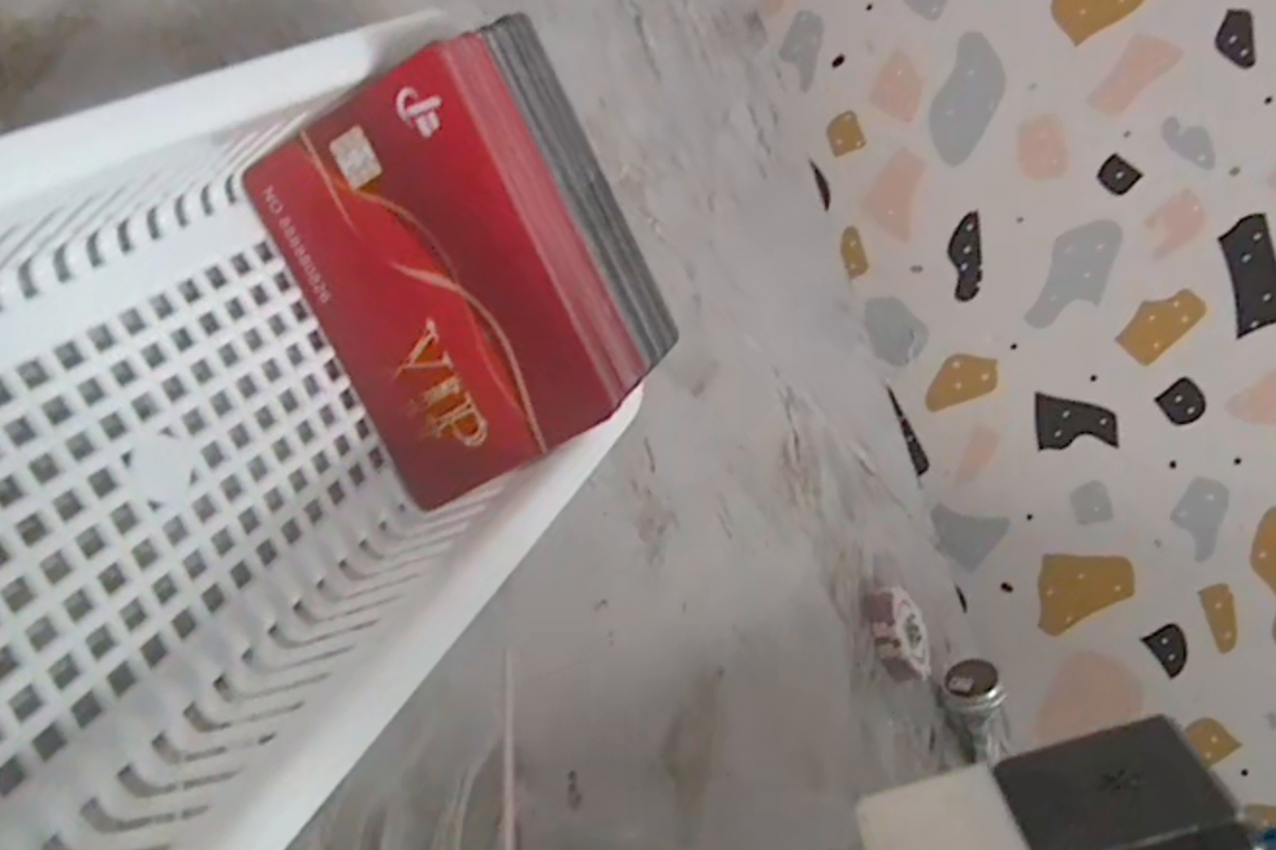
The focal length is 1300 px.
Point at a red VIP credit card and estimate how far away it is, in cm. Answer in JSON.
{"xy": [453, 255], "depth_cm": 28.9}
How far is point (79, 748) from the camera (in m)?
0.223
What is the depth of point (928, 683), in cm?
58.5
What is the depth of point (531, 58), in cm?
30.8
